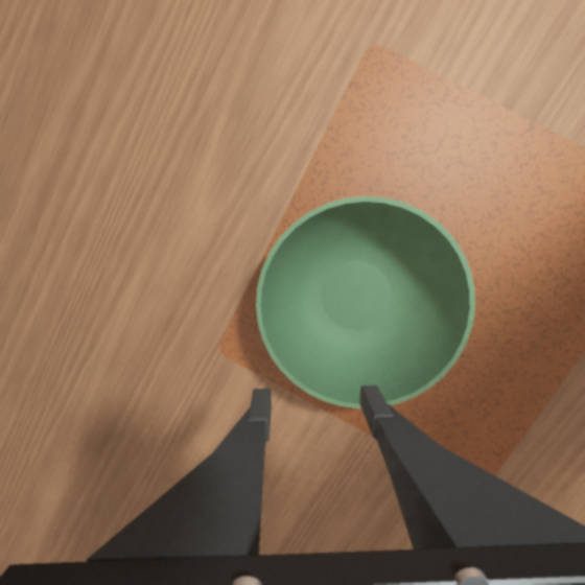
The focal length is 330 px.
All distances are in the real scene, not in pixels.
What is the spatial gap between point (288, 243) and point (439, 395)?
16.5cm

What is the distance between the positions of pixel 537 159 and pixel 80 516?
0.47 m

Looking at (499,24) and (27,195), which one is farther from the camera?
(27,195)

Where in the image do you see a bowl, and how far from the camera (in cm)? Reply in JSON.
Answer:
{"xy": [366, 301], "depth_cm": 24.6}

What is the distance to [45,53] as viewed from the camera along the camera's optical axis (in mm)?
250

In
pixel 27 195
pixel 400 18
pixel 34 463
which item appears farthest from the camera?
pixel 34 463

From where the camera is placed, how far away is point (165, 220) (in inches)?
10.14

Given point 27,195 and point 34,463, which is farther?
point 34,463

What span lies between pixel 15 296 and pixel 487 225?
379 mm

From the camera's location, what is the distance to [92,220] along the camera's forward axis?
0.26m

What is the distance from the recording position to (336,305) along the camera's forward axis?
0.25 meters

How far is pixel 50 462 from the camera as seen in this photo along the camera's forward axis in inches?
11.80

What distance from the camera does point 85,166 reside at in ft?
0.85

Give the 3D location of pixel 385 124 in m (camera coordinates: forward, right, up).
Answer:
(0.231, 0.065, 0.117)

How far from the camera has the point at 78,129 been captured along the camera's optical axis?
255 mm

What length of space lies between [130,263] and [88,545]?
0.884 feet

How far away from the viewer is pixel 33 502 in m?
0.31

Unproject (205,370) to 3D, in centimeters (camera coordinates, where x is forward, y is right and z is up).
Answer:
(27.1, -7.2, -6.4)
